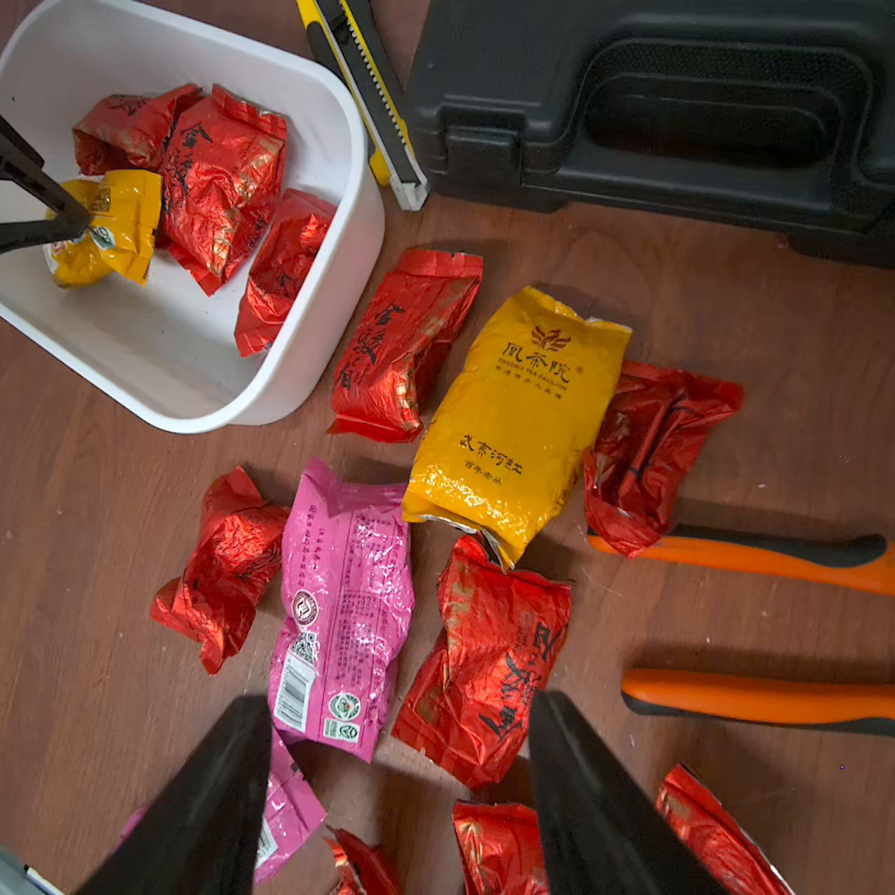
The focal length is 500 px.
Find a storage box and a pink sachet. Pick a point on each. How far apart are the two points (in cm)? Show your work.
Storage box: at (145, 343), depth ≈ 30.6 cm
Pink sachet: at (344, 538), depth ≈ 22.3 cm
Difference across the image ≈ 16.2 cm
Depth difference = 30.6 - 22.3 = 8.3 cm
Total distance = √(difference across the image² + depth difference²) = √(16.2² + 8.3²) = 18.2 cm
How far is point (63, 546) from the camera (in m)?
0.319
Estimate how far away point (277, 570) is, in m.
0.266
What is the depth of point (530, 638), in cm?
20.4
